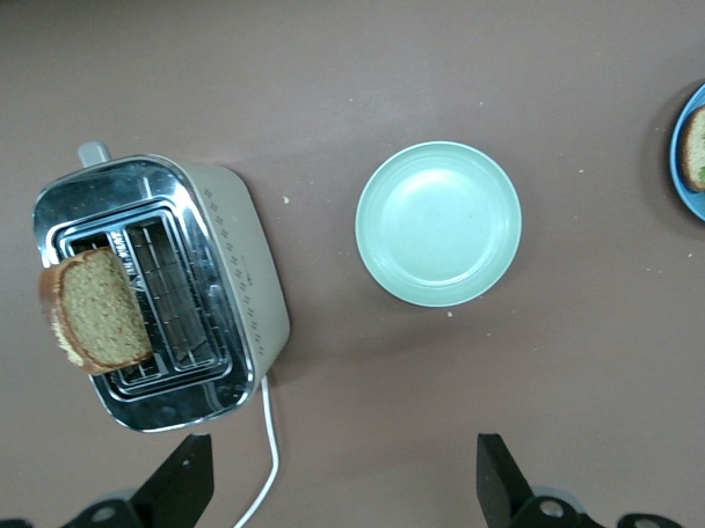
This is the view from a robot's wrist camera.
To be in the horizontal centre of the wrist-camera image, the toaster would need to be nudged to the right.
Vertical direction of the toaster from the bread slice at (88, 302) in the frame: up
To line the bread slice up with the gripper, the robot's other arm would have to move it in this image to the right.
